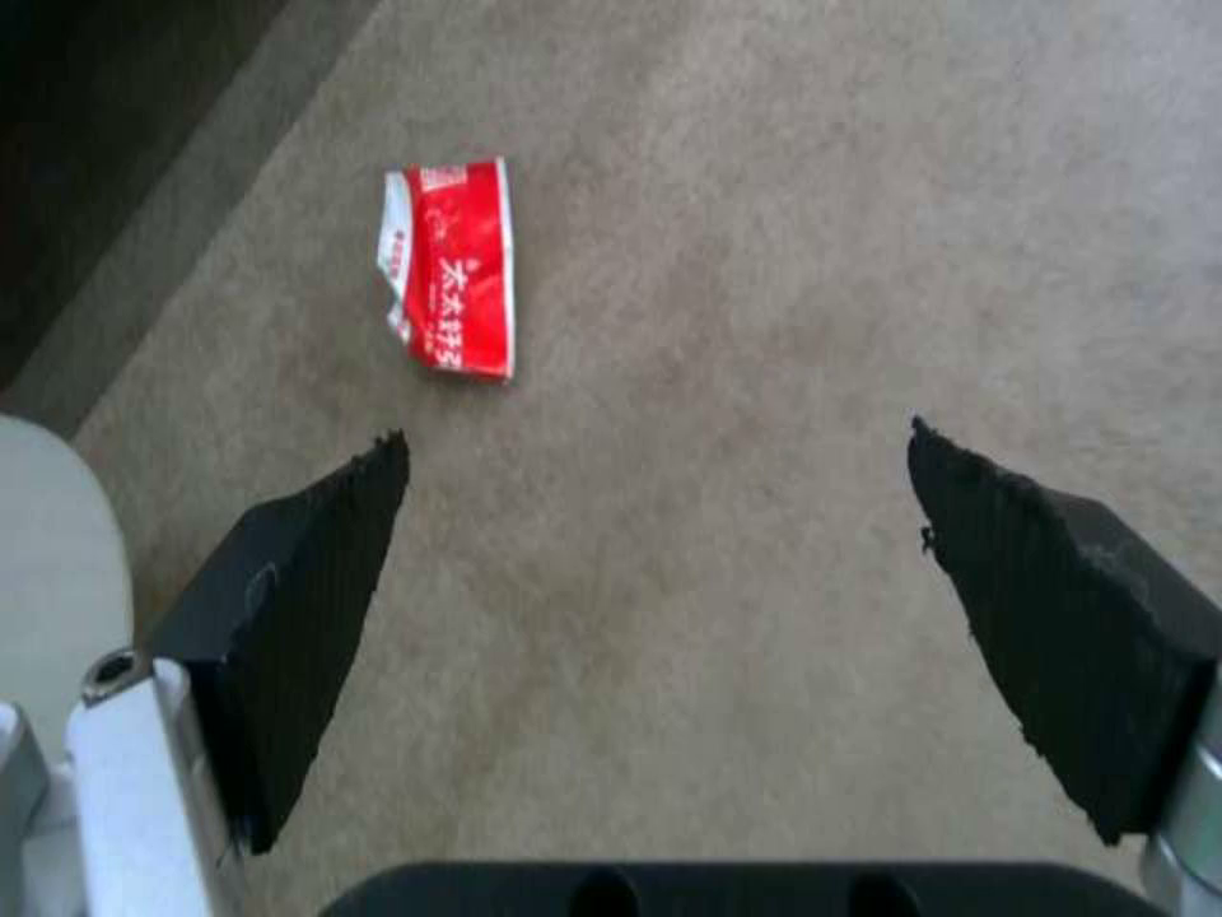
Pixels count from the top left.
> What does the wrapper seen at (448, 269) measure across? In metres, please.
Approx. 0.099 metres.
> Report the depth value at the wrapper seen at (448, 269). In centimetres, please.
Approx. 48.9 centimetres.
